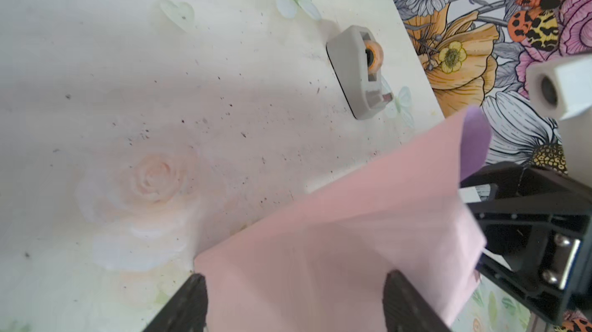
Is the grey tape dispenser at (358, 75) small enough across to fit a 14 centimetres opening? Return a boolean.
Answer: true
